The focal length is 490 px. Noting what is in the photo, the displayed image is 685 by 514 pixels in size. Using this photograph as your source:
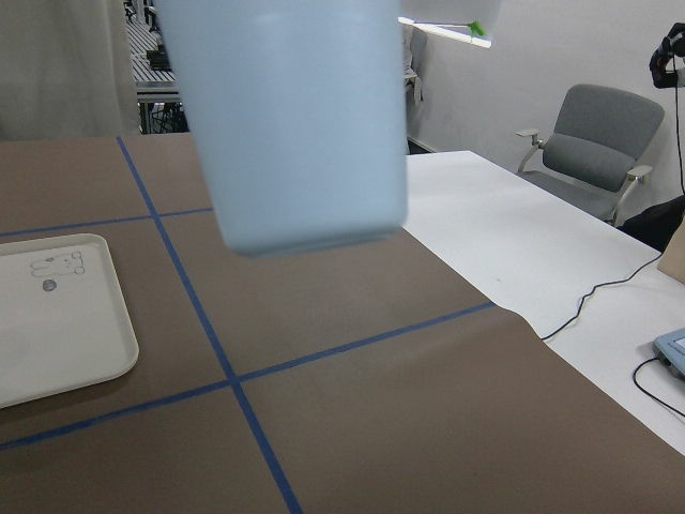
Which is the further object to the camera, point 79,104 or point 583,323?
point 79,104

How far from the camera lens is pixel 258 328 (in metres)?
0.62

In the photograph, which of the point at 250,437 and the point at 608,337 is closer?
the point at 250,437

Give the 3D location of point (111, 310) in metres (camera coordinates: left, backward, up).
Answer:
(0.290, -0.620, -0.068)

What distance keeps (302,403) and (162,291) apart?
265mm

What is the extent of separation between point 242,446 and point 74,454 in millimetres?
150

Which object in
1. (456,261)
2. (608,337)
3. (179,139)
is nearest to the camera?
(608,337)

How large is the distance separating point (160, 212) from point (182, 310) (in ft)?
0.90

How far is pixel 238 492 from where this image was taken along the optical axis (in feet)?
1.43

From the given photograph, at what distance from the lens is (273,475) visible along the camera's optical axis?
0.45 m

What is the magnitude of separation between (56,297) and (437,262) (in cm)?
55.2

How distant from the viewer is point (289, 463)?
46.7cm

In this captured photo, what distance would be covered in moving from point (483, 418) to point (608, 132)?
7.321ft

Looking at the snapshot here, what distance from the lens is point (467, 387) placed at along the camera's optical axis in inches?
22.79

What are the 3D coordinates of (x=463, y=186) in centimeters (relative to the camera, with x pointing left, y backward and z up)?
(-33.7, -138.7, 19.2)

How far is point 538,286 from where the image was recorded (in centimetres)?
98.7

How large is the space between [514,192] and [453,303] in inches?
31.30

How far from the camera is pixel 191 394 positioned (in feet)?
1.71

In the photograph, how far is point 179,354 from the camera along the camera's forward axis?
1.870 ft

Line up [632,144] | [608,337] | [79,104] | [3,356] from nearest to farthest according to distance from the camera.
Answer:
1. [3,356]
2. [608,337]
3. [79,104]
4. [632,144]

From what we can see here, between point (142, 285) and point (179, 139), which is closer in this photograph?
point (142, 285)

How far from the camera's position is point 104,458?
0.45 m

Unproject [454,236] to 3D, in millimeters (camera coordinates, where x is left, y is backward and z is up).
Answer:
(-252, -1127, 44)
